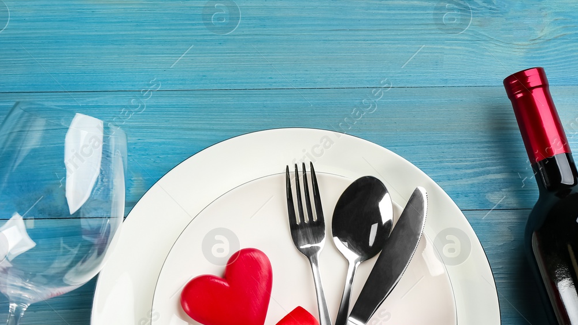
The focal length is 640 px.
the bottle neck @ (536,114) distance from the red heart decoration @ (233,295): 23 centimetres
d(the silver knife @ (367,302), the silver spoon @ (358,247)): 4 centimetres
